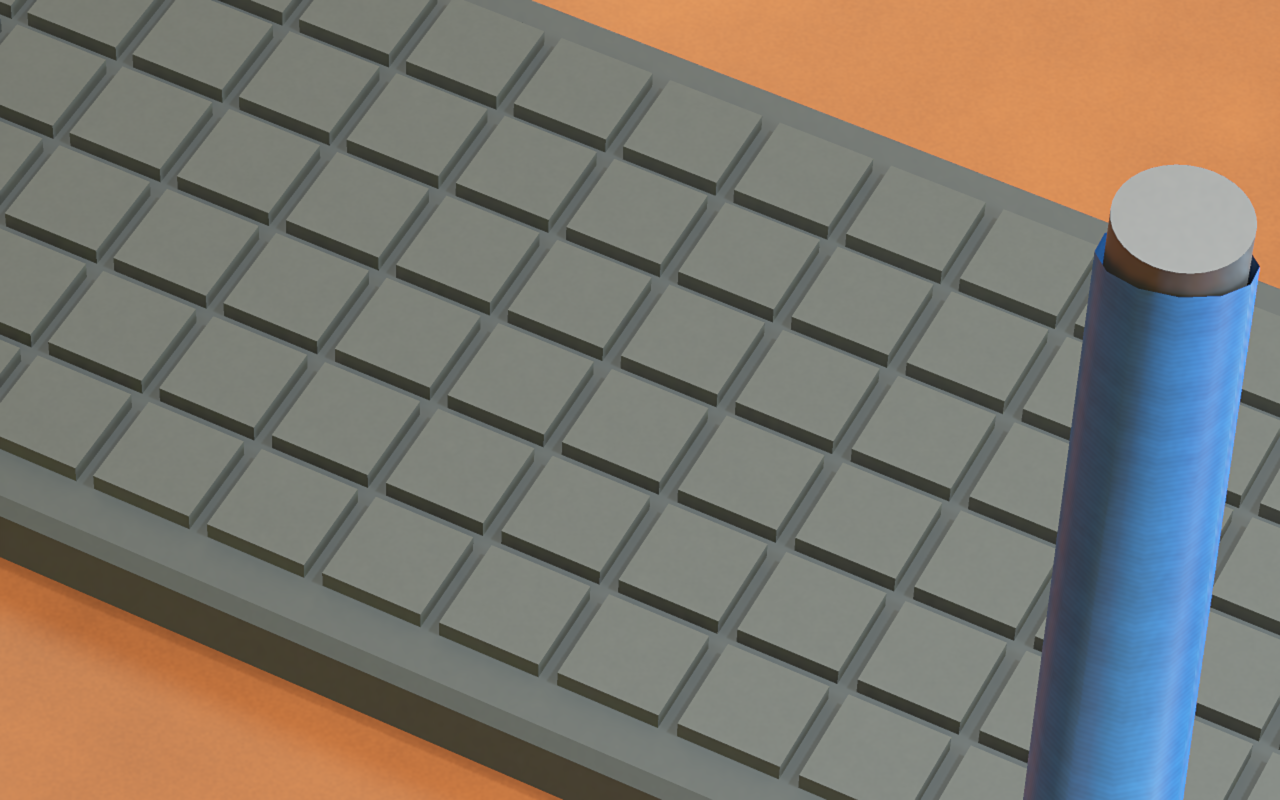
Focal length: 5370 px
> camera to point (210, 420) distance pls
No need to be exact.
About 79 cm from the camera.
> Point (210, 420) from point (1210, 638), distance? No need to be exact.
Straight line: 15 cm.
> Could you estimate how far point (197, 606) is from the camera? No need to be exact.
The camera is 77 cm from point (197, 606).
> What's the camera's distance to point (1194, 736)? No need to be exact.
Somewhere near 76 cm.
> Is point (513, 452) nearer than 50 cm to the camera or not?
no
> How far is point (204, 335) from me, looking through this camera? No need to be exact.
That's 80 cm.
> Depth reading at point (1210, 638)? No need to be exact.
77 cm from the camera.
